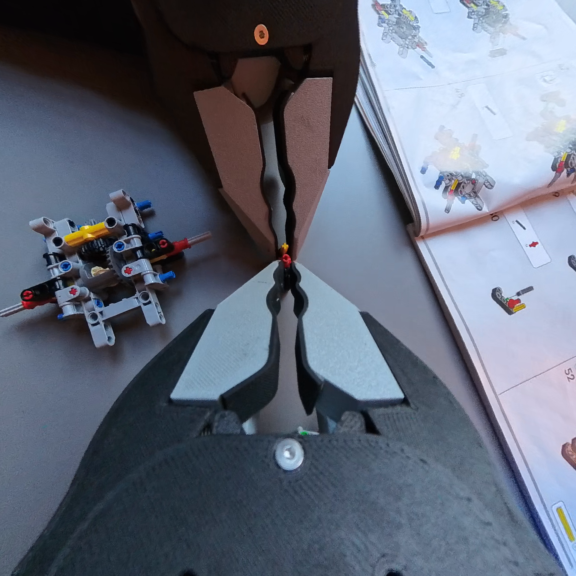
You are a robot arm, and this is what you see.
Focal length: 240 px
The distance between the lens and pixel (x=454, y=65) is 20.3 cm.
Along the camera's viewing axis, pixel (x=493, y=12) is 21.5 cm out.
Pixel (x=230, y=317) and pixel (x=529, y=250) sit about 23.7 cm from each other.
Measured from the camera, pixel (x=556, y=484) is 16.9 cm away.
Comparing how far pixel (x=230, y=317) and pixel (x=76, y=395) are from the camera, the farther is pixel (x=76, y=395).
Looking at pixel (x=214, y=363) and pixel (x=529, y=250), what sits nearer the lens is pixel (x=214, y=363).
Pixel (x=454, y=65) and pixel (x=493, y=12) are 7.4 cm apart.
